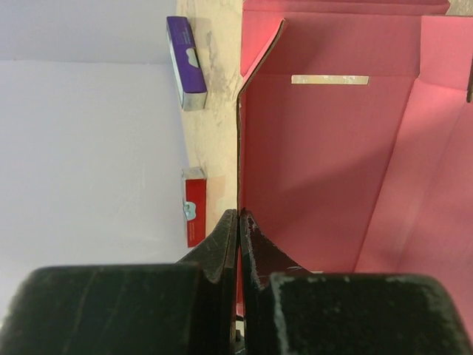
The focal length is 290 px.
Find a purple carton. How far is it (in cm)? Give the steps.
Position in the image: (188, 72)
Endpoints: (173, 65), (197, 60)
Span in pixels = sqrt((197 - 173)^2 + (65 - 60)^2) = 25 px
Physical span: about 4.3 cm
Distance from the camera = focal length * physical span / span in pixels = 290 * 4.3 / 25 = 49.9 cm
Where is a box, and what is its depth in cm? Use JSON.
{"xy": [194, 183], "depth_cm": 57.5}
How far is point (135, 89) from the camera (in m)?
0.801
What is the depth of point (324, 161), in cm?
14.6
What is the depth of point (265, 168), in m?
0.144
